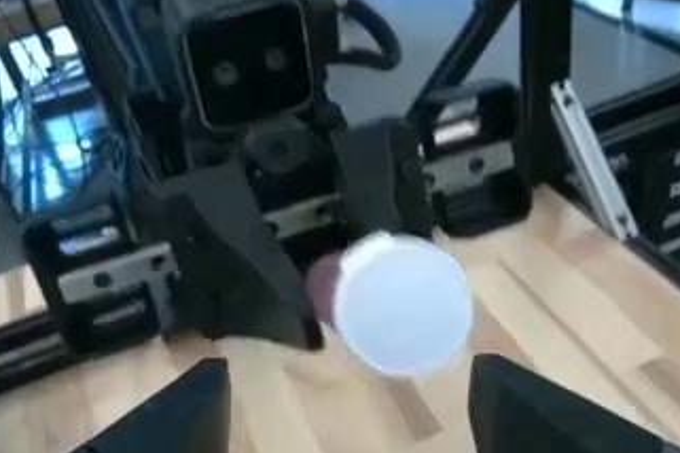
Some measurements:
the white cap lateral position vs fingertips = right: 1.1 cm
gripper advance to level with the white cap = 2.1 cm
